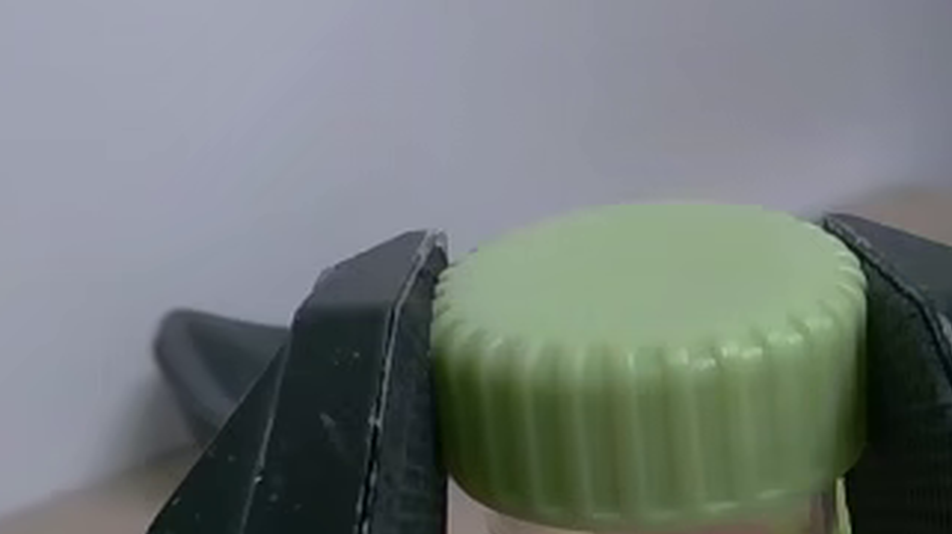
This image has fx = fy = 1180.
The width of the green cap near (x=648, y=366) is 2.8 cm.
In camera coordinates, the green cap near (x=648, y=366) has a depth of 7.3 cm.
